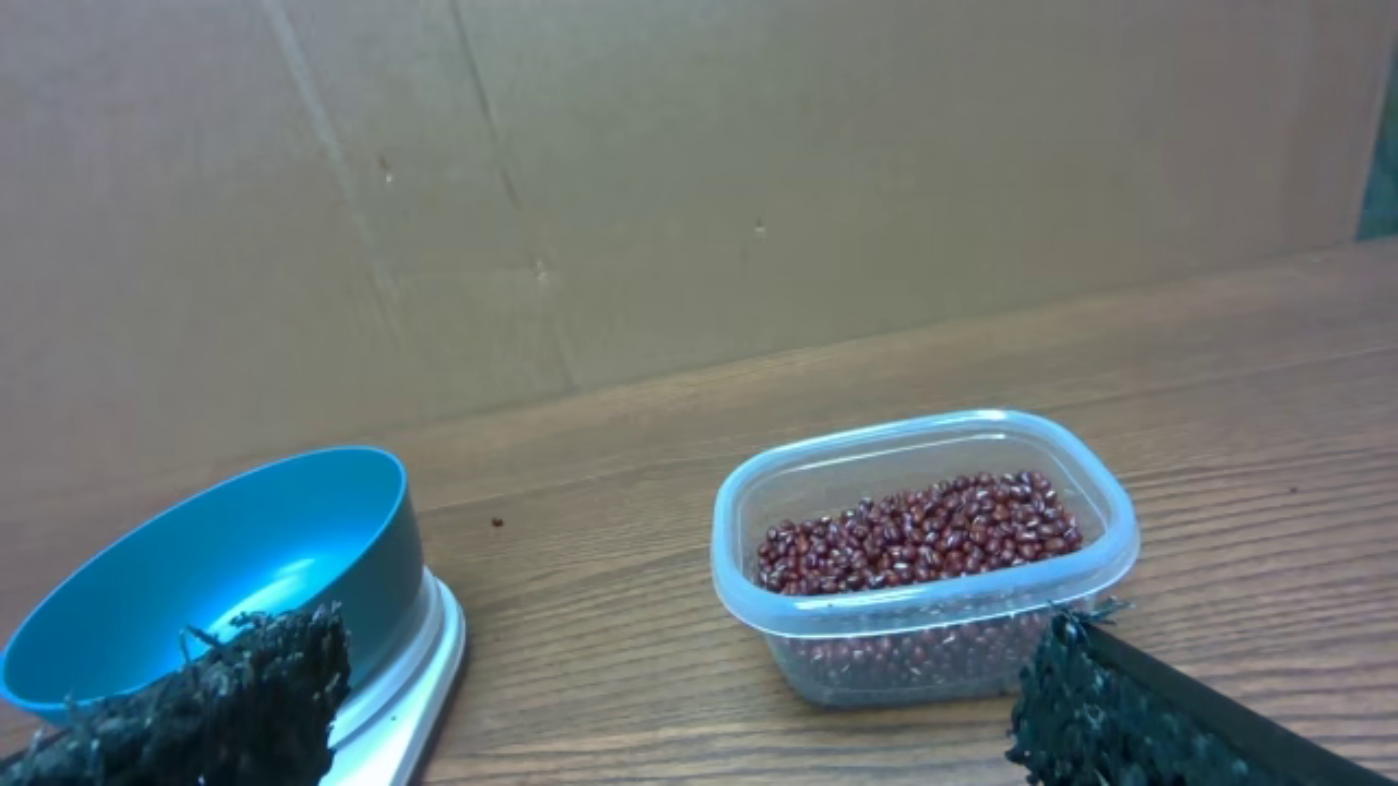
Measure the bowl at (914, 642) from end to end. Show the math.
Physical size ~ 15.0 cm
Endpoints: (720, 593), (1136, 527)
Size in pixels = sqrt((1136 - 720)**2 + (593 - 527)**2) = 421 px
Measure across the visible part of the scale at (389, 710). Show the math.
Physical size ~ 3.6 cm
Endpoints: (370, 675), (442, 705)
Size in pixels = sqrt((442 - 370)**2 + (705 - 675)**2) = 78 px
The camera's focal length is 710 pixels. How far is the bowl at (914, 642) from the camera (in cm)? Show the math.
Depth = focal length * physical size / size in pixels = 710 * 15.0 / 421 = 25.3 cm
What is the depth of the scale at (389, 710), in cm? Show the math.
Depth = focal length * physical size / size in pixels = 710 * 3.6 / 78 = 32.8 cm
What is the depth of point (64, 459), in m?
0.707
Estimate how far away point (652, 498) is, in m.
0.465
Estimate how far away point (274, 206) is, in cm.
59.1
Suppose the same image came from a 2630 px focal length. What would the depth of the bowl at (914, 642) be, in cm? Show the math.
Depth = focal length * physical size / size in pixels = 2630 * 15.0 / 421 = 93.7 cm
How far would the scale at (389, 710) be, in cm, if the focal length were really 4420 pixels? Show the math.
Depth = focal length * physical size / size in pixels = 4420 * 3.6 / 78 = 204.0 cm
